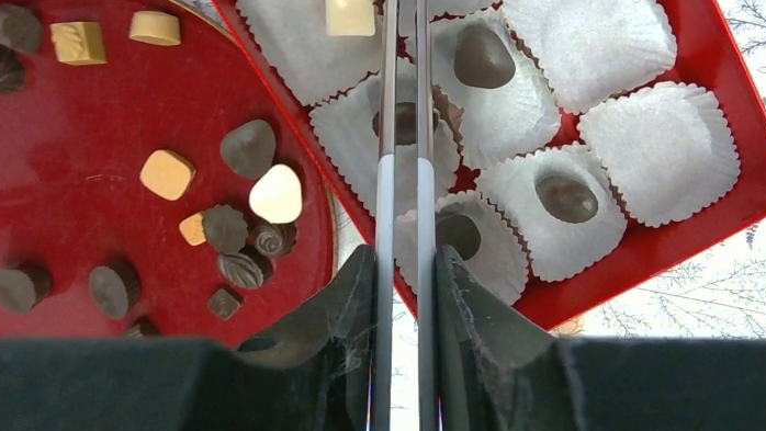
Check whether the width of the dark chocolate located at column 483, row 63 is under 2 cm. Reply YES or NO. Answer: NO
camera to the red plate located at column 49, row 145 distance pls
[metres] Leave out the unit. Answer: 0.296
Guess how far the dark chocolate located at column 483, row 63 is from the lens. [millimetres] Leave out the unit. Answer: 262
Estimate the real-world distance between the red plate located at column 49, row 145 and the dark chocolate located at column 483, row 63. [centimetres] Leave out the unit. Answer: 27.2
